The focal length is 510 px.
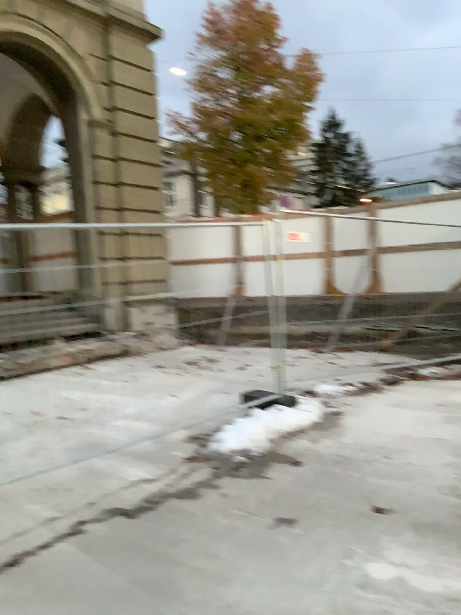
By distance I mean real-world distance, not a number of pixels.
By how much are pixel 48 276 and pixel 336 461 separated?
2568 mm

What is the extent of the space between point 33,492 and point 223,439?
1517 millimetres

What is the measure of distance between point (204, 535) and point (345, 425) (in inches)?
80.8

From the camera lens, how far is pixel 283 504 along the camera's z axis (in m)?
3.22

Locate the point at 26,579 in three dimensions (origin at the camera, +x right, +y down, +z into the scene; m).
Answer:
(-1.05, 1.44, 2.64)

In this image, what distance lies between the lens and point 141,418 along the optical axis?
4.71 m

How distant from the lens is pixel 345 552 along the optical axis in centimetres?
263

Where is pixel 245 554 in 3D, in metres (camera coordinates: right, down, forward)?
(0.08, 1.34, 2.69)

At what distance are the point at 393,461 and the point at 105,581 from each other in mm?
2173

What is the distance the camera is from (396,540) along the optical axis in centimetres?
270

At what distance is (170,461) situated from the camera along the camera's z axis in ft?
13.4

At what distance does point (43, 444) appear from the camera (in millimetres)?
4539

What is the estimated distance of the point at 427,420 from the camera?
14.9ft

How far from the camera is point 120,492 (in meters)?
3.55

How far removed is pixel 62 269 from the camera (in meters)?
3.92

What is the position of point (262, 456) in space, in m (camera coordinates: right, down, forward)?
(0.25, 1.23, 4.03)
